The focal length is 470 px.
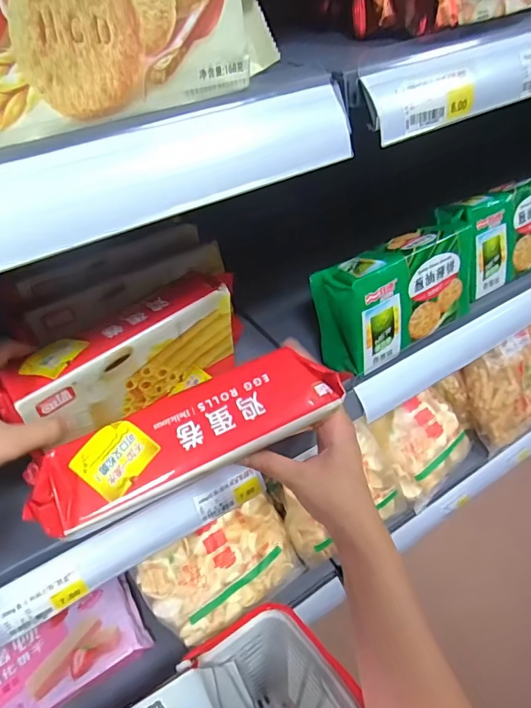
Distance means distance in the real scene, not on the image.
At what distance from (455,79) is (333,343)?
0.795 feet

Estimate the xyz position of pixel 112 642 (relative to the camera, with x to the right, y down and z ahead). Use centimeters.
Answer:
(-19.6, 37.0, 60.3)

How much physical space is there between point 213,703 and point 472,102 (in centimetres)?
60.8

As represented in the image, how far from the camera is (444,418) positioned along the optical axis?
75.7 cm

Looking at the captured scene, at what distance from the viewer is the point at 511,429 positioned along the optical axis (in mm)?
779

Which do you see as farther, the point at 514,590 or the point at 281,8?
the point at 514,590

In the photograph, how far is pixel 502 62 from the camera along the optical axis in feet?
1.071

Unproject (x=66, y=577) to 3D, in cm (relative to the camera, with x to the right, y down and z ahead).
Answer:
(-15.5, 17.4, 36.6)

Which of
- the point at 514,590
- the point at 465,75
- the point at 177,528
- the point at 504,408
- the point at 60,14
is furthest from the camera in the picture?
the point at 514,590

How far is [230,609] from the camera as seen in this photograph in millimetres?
631

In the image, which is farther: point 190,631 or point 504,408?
point 504,408

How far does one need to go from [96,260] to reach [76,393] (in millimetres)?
179

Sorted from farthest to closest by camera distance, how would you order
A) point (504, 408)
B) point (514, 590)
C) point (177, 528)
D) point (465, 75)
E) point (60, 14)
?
point (514, 590), point (504, 408), point (177, 528), point (465, 75), point (60, 14)

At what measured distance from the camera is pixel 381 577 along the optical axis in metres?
0.331

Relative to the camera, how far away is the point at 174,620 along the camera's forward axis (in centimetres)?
61.5

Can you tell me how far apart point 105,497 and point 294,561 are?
0.470m

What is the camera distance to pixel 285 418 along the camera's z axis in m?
0.311

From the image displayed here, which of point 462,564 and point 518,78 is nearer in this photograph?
point 518,78

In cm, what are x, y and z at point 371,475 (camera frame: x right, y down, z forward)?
(15.8, 18.0, 69.8)

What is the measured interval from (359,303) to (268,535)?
0.416 meters

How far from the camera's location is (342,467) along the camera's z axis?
1.132 feet

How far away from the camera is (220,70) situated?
25.5cm

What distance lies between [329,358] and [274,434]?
0.186 meters
